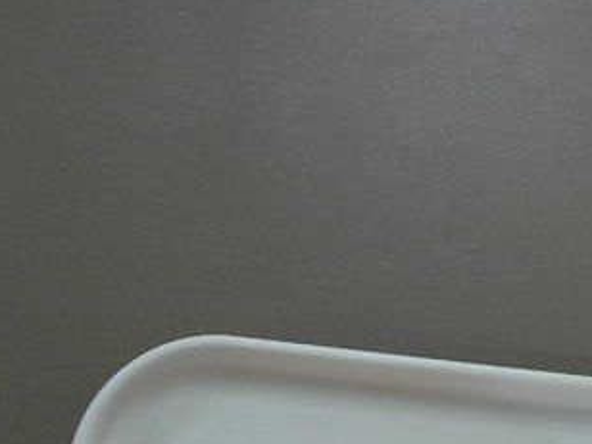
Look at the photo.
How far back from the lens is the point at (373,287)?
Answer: 239 millimetres.
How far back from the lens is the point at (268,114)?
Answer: 251 millimetres.
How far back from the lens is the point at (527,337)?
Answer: 236 millimetres.
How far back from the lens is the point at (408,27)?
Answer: 258 millimetres.
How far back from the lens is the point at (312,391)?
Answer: 230 millimetres.
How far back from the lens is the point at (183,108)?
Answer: 251 millimetres.
